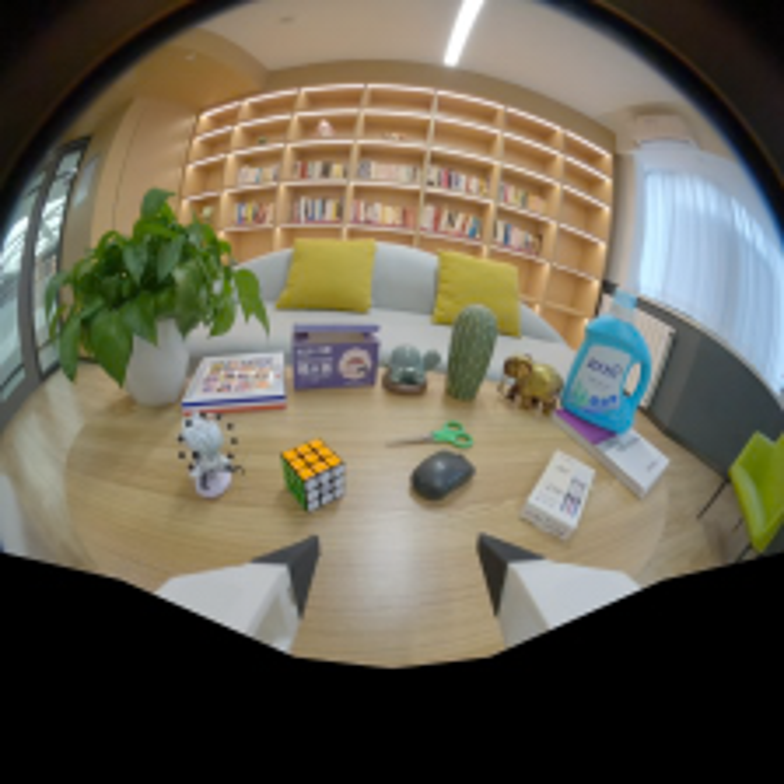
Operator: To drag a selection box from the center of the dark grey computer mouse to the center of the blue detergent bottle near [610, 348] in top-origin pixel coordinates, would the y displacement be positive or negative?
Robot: negative
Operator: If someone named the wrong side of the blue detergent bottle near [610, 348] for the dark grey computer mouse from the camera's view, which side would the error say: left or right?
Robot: right
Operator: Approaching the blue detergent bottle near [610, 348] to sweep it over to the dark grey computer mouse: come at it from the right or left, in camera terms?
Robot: right
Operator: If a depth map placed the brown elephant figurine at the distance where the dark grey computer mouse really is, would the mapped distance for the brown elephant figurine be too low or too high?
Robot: too low
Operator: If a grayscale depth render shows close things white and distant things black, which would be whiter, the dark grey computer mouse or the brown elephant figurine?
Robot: the dark grey computer mouse
